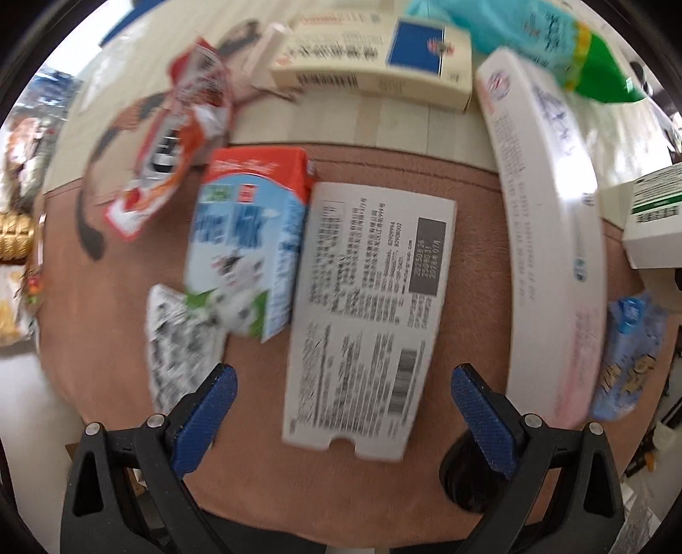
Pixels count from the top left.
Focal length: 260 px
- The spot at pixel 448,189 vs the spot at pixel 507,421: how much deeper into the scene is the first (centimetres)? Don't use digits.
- Five centimetres.
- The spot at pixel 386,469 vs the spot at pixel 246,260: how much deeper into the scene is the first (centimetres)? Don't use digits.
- Two centimetres.
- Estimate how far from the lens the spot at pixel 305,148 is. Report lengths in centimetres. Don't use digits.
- Twelve centimetres.
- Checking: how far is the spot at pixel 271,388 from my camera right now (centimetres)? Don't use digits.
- Thirteen centimetres.
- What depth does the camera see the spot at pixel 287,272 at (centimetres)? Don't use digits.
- Eleven centimetres.
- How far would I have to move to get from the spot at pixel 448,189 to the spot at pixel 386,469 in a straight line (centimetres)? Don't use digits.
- Sixteen centimetres.
